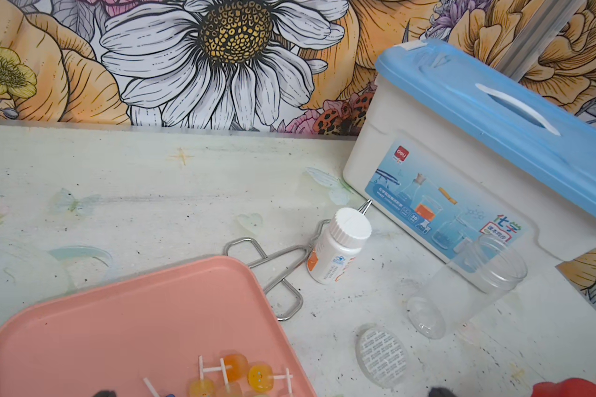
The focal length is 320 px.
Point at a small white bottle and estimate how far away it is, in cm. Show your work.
Position in the image: (343, 238)
Opposite edges: (314, 278), (361, 212)
Size in the image = √((361 - 314)² + (278 - 212)²) = 81 px
Actual size ≈ 9.0 cm
Distance = focal length × actual size / size in the image = 320 × 9.0 / 81 = 35.6 cm
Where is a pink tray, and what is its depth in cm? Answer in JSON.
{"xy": [83, 344], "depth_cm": 26.5}
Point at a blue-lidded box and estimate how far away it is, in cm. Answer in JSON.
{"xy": [472, 159], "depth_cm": 37.4}
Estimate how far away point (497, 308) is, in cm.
44.4
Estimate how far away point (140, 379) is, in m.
0.261
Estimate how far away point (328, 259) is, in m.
0.352
